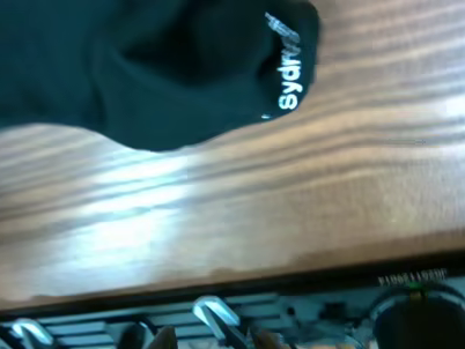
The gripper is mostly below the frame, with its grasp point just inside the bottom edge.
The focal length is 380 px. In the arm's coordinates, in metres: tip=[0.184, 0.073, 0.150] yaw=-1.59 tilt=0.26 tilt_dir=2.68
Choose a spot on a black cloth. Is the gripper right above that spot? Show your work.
Black cloth: at (159, 73)
Going straight down, the gripper lands at: (250, 120)
Error right in the picture ≈ -0.049 m
Error up in the picture ≈ 0.021 m
Picture right, in the arm's axes = (cos(yaw), sin(yaw)) = (cos(-1.59), sin(-1.59)) = (-0.019, -1.000)
Picture up, in the arm's axes = (-sin(yaw), cos(yaw)) = (1.000, -0.019)
Move = error right × picture right + error up × picture up = -0.049 × (-0.019, -1.000) + 0.021 × (1.000, -0.019) = (0.022, 0.049) m
Goal = tip + move = (0.184, 0.073) + (0.022, 0.049) = (0.206, 0.122) m
Length of the move = √(0.022² + 0.049²) = 0.054 m
Lined up (within 0.02 m)? 0.054 ≥ 0.02, so no
